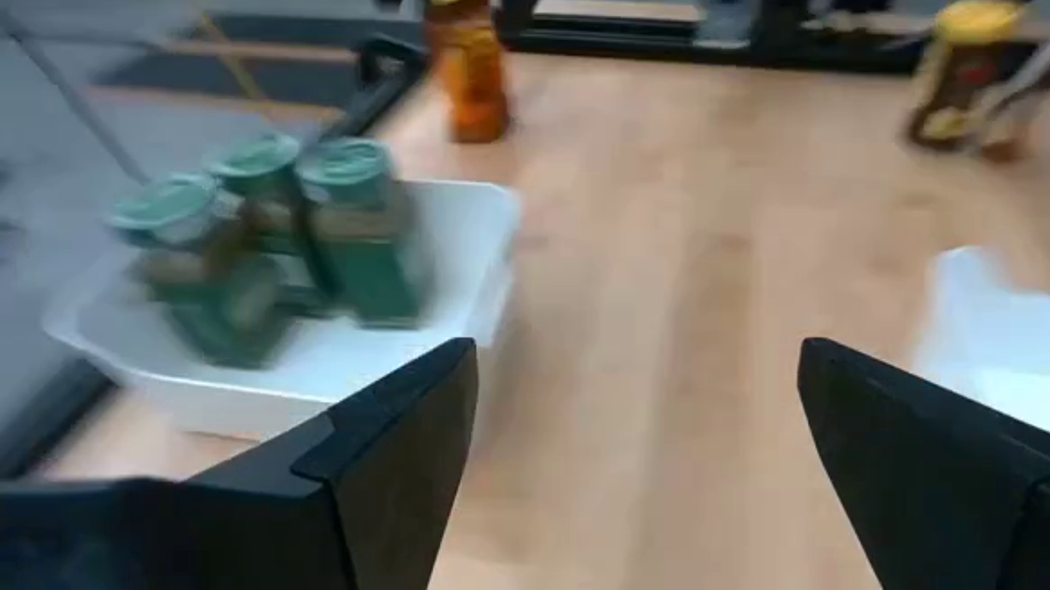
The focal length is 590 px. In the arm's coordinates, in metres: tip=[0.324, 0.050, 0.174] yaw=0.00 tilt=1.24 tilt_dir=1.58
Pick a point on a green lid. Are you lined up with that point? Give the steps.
Green lid: pixel (163, 217)
Going straight down, the gripper lands: below the picture
Gap right in the picture ≈ -0.208 m
Gap up in the picture ≈ 0.153 m
Picture right, in the arm's axes = (cos(yaw), sin(yaw)) = (cos(0.00), sin(0.00)) = (1.000, 0.000)
Picture up, in the arm's axes = (-sin(yaw), cos(yaw)) = (0.000, 1.000)
Move = gap right × picture right + gap up × picture up = -0.208 × (1.000, 0.000) + 0.153 × (0.000, 1.000) = (-0.208, 0.153) m
Goal = tip + move = (0.324, 0.050) + (-0.208, 0.153) = (0.116, 0.203) m
Length of the move = √((-0.208)² + 0.153²) = 0.258 m
Lined up (within 0.02 m)? 0.258 ≥ 0.02, so no
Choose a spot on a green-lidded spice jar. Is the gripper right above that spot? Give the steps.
Green-lidded spice jar: pixel (213, 282)
Going straight down, the gripper lands: below the picture
Gap right in the picture ≈ -0.200 m
Gap up in the picture ≈ 0.153 m
Picture right, in the arm's axes = (cos(yaw), sin(yaw)) = (cos(0.00), sin(0.00)) = (1.000, 0.000)
Picture up, in the arm's axes = (-sin(yaw), cos(yaw)) = (0.000, 1.000)
Move = gap right × picture right + gap up × picture up = -0.200 × (1.000, 0.000) + 0.153 × (0.000, 1.000) = (-0.200, 0.153) m
Goal = tip + move = (0.324, 0.050) + (-0.200, 0.153) = (0.124, 0.203) m
Length of the move = √((-0.200)² + 0.153²) = 0.252 m
Lined up (within 0.02 m)? 0.252 ≥ 0.02, so no
